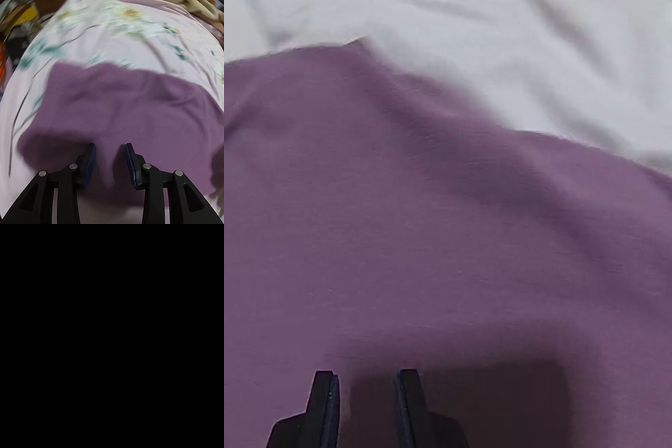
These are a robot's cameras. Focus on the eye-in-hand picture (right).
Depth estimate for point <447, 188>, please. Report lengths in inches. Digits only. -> 6.2
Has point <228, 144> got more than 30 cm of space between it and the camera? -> No
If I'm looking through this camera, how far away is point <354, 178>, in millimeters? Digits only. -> 165
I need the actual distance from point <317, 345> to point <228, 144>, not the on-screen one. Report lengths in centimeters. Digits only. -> 11.2
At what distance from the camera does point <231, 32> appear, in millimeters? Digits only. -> 232
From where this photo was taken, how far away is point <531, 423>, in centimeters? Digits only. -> 12.5
